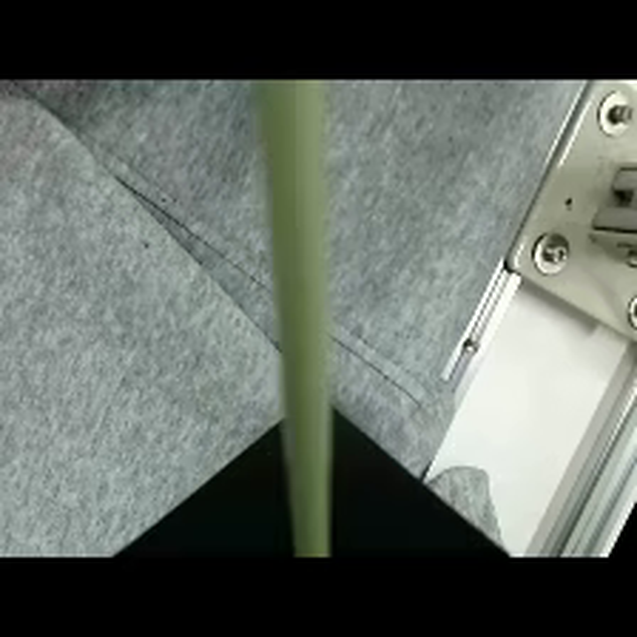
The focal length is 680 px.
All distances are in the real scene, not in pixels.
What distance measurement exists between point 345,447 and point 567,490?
12.88 inches

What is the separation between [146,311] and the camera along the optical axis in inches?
9.43

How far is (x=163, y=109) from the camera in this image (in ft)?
0.85

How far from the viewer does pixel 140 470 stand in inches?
10.35

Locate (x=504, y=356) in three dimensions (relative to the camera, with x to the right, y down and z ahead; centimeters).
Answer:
(10.1, 1.4, 33.4)

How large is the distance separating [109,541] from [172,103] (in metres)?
0.17

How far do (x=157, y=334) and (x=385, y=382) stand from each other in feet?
0.28

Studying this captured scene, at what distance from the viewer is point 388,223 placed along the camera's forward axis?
0.26m

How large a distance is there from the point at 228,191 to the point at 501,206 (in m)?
0.11

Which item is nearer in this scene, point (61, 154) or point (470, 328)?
point (61, 154)

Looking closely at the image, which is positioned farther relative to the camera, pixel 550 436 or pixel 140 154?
pixel 550 436

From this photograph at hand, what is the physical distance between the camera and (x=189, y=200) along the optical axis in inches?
10.47

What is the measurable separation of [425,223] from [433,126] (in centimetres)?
4.1

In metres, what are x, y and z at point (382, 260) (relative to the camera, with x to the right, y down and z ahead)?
(0.033, -0.026, 0.261)

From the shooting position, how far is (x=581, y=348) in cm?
35.2

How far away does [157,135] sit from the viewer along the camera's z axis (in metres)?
0.26

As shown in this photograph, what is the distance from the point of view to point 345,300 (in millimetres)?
258

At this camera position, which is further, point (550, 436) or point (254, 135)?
point (550, 436)

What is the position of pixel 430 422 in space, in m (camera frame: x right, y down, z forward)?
(0.052, 0.036, 0.266)

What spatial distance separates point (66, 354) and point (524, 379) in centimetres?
22.0

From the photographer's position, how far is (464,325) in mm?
266
